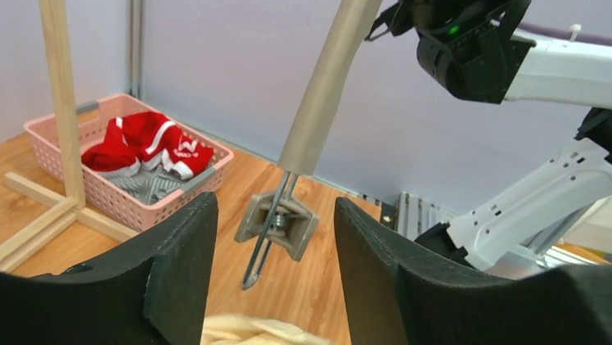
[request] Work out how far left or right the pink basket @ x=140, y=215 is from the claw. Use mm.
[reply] 198 mm left, roughly.
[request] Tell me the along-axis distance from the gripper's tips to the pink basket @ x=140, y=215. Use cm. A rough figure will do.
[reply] Around 18 cm to go.
